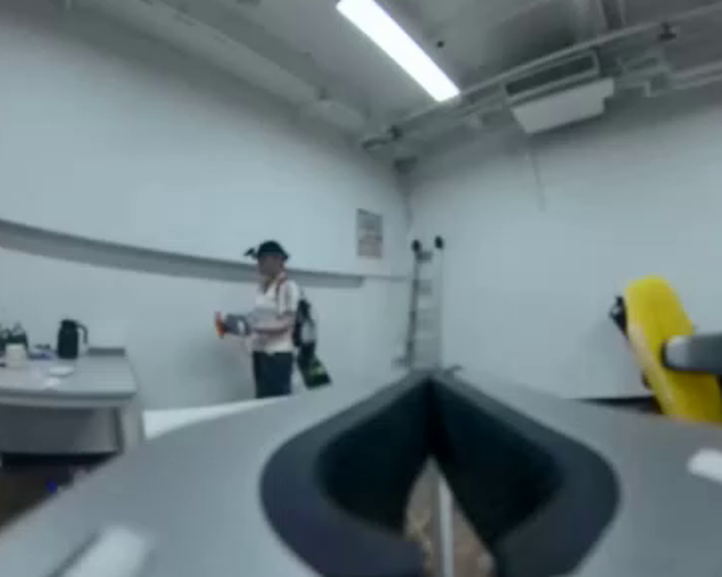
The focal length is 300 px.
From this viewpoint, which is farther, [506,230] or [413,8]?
[506,230]

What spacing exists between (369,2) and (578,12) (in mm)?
1857

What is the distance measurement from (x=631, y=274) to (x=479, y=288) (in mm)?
1664

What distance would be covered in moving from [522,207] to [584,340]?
5.211ft

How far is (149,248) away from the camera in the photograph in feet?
6.483

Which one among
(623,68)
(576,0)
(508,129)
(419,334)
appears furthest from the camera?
(419,334)

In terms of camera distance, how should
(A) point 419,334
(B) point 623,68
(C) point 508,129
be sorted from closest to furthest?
(B) point 623,68, (C) point 508,129, (A) point 419,334

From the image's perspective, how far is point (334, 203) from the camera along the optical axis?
3.212 metres

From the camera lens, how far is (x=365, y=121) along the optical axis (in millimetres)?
2898

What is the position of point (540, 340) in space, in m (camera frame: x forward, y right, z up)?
(2.812, 1.836, -0.613)

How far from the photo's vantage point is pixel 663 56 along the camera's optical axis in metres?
1.293

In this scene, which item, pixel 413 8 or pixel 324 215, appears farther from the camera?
pixel 324 215

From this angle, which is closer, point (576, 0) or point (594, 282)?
point (576, 0)

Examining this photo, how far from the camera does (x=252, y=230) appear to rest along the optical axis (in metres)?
2.555

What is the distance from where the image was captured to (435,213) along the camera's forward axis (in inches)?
148.48

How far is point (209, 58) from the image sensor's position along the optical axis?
2032 mm

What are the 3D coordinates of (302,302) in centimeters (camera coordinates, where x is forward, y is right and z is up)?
(225.5, -42.8, -10.5)

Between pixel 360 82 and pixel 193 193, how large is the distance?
1.916 m

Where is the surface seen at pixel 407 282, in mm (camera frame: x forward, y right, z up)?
(4194, 647, 74)

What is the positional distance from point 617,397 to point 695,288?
128.0cm

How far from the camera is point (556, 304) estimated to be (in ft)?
8.836

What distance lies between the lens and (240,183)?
96.36 inches

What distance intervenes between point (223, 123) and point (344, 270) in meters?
1.873
